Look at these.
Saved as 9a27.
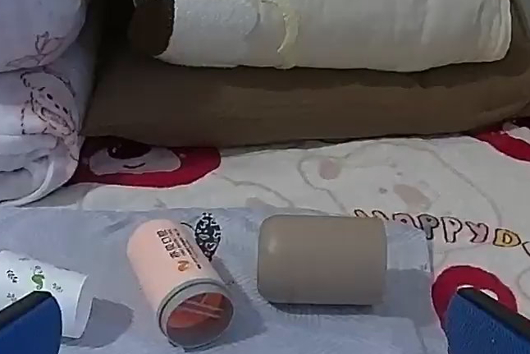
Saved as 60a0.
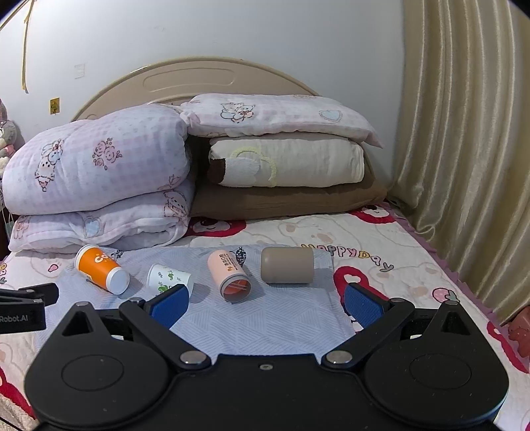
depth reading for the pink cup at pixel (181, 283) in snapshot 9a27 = 44.7 centimetres
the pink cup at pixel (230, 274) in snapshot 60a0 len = 11.2 centimetres
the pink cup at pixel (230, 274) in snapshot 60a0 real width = 5.9 centimetres
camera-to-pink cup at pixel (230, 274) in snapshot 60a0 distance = 44.2 centimetres
